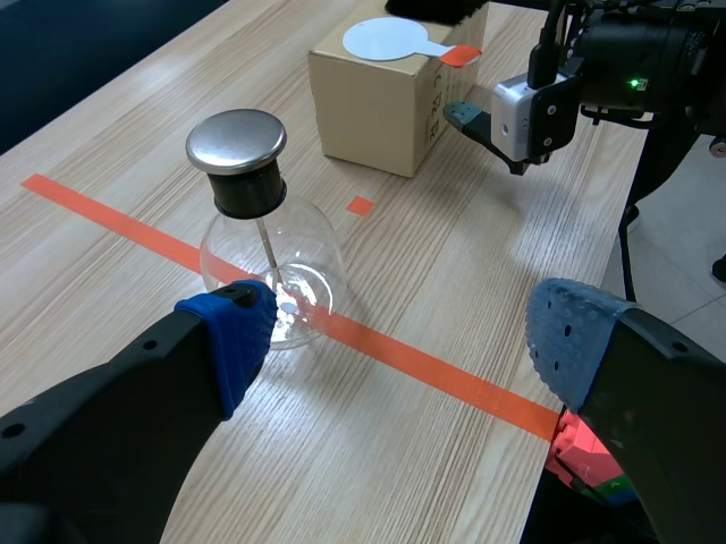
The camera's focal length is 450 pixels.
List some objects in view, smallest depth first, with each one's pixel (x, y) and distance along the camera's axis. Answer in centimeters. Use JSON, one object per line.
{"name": "red plastic block", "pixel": [574, 442], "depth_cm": 24.5}
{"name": "glass jar with lid", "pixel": [267, 232], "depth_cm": 25.4}
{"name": "cardboard box", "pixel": [387, 116], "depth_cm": 36.9}

